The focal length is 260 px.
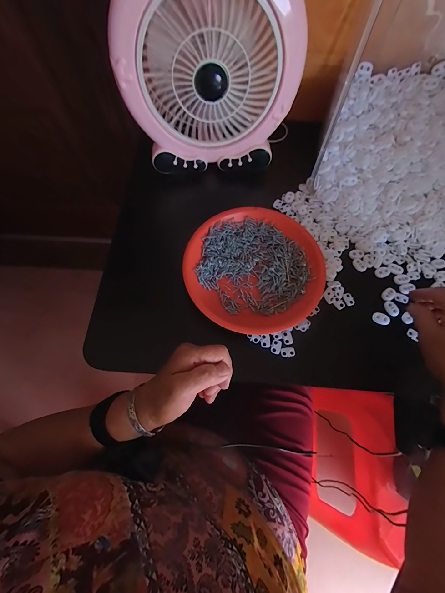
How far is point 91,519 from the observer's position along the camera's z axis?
0.215 meters

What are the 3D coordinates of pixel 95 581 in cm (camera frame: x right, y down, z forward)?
(-8.9, 20.0, 18.5)

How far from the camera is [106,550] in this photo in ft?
0.662

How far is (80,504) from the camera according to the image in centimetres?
22.4

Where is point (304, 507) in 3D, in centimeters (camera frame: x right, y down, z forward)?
(13.0, 33.5, 42.0)

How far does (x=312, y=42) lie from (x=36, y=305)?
4.630 ft

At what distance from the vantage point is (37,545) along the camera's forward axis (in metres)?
0.191

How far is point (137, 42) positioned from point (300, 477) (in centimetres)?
64.3

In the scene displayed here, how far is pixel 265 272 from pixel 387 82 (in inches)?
13.90

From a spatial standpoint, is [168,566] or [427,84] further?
[427,84]

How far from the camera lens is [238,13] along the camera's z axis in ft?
0.968

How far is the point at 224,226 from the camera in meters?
0.403

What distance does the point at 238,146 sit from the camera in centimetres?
43.0

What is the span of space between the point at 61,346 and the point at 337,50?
1.472 m

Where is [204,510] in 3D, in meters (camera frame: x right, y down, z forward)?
(-0.019, 0.219, 0.269)

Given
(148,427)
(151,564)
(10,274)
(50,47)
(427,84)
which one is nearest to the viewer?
(151,564)

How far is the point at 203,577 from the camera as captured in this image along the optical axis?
8.07 inches

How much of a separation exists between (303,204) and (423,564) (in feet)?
1.477

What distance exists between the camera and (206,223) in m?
0.395

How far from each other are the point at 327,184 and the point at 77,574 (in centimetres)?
51.4

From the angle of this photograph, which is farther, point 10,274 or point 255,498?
point 10,274

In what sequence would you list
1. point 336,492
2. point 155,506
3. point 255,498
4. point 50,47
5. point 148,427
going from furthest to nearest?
point 336,492, point 50,47, point 255,498, point 148,427, point 155,506

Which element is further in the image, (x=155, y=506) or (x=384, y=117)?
(x=384, y=117)
